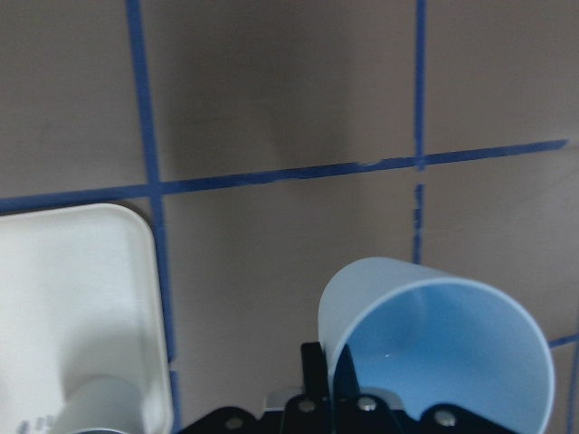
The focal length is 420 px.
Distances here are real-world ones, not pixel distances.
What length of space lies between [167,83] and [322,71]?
12.7cm

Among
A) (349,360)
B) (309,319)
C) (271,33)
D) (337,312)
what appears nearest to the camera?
(349,360)

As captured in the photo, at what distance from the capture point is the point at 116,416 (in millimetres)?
288

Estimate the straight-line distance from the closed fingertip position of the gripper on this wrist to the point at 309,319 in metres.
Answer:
0.24

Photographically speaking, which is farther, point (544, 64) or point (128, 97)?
point (544, 64)

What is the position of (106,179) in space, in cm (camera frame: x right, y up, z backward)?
(-14.0, 3.0, -31.6)

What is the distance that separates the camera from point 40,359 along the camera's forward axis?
12.64 inches

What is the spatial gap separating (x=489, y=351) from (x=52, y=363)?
313 mm

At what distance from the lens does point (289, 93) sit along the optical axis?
348mm

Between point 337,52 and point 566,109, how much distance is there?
0.27 metres

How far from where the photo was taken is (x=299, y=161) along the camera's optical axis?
36.2 cm

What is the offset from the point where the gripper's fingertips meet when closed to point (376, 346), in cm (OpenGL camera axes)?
(3.4, -1.2, -6.8)

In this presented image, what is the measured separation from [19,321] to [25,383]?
5.1 cm

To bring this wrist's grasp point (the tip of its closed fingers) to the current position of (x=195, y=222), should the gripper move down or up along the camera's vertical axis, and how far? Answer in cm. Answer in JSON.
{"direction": "up", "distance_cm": 5.4}

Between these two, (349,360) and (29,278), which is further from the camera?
(29,278)

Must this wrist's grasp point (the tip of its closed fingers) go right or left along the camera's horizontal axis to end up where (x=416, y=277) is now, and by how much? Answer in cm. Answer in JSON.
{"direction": "right", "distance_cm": 3.4}

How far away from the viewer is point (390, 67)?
0.37 meters

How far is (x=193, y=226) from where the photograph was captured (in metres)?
0.34

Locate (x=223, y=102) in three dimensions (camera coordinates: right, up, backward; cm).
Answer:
(-5.4, 9.2, -33.2)

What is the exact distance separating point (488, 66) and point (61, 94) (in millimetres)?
374

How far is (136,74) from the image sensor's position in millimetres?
309

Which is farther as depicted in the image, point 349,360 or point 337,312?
point 337,312

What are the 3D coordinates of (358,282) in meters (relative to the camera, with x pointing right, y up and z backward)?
(0.029, -0.027, -0.180)

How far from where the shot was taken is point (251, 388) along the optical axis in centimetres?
38.8

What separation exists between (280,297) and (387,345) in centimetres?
16.4

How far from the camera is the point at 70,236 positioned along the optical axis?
312 millimetres

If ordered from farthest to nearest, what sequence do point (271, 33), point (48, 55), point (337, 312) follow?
point (271, 33) > point (48, 55) > point (337, 312)
